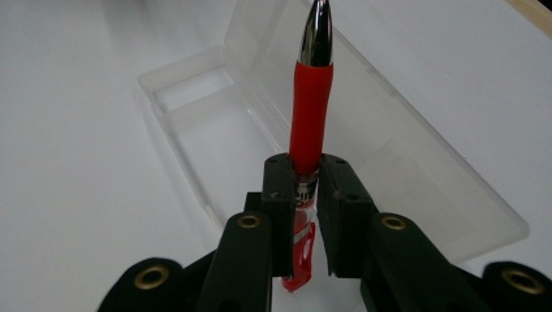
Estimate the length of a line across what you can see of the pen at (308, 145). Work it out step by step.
Actual size ≈ 1.0 cm
Endpoints: (291, 144), (322, 146)
Size in the image = sqrt((322 - 291)^2 + (146 - 144)^2) = 31 px
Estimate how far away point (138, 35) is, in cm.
25.8
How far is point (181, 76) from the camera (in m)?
0.237
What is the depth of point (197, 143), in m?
0.210
